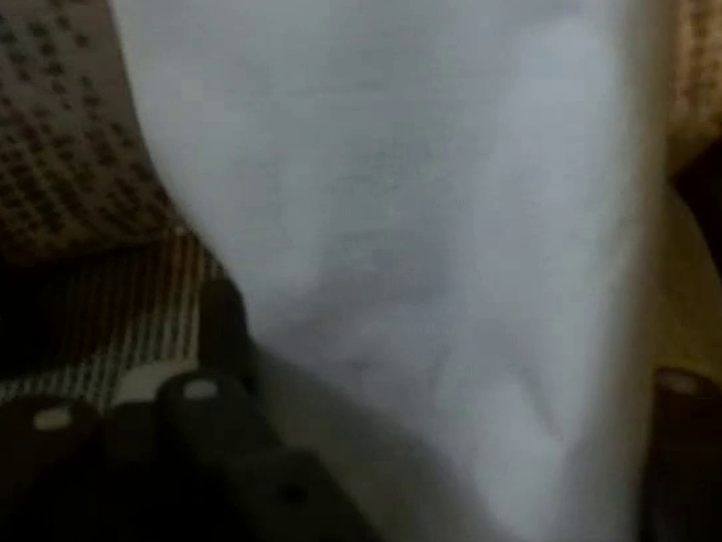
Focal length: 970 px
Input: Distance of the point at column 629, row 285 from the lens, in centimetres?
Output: Roughly 13.3 cm from the viewpoint.
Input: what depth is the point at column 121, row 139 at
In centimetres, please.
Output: The depth is 30.3 cm.
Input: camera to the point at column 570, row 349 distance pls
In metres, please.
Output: About 0.135 m from the camera.
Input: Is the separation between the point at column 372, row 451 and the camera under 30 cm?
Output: yes
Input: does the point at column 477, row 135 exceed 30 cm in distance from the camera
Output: no
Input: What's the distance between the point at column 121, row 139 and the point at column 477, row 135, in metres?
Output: That's roughly 0.190 m.
